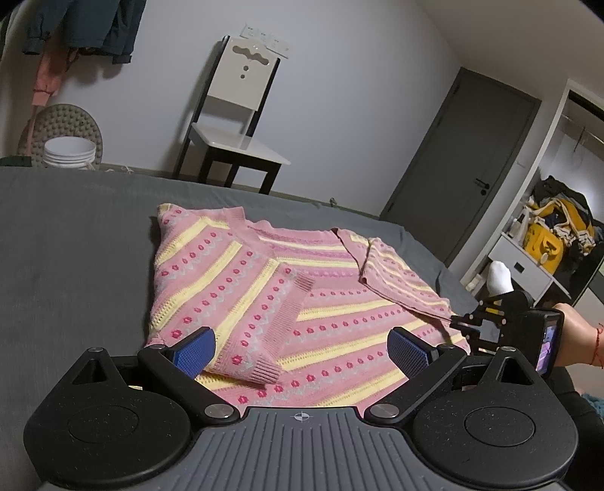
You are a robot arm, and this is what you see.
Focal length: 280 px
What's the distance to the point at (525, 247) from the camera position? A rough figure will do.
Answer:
It's 143 centimetres away.
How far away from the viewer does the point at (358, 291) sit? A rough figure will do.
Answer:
It's roughly 37 centimetres from the lens.
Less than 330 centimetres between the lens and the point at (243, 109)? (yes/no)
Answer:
yes
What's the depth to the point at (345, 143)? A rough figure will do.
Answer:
It's roughly 197 centimetres from the lens.
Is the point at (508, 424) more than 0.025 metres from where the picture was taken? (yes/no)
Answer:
yes
